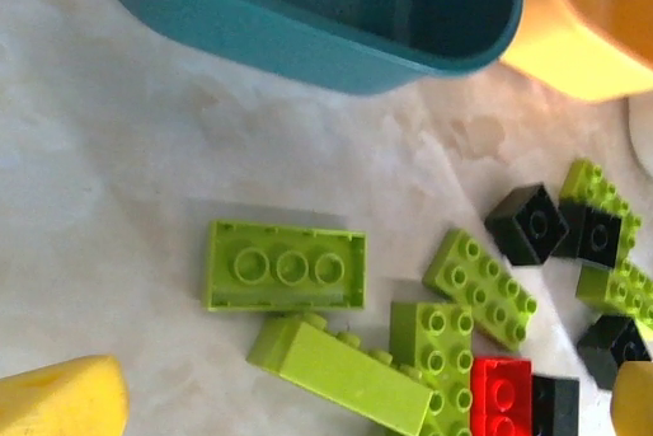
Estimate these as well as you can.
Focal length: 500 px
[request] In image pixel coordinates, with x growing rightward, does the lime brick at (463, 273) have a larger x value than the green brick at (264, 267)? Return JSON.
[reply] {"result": "yes"}
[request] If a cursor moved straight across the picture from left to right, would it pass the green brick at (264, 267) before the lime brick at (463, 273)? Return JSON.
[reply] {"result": "yes"}
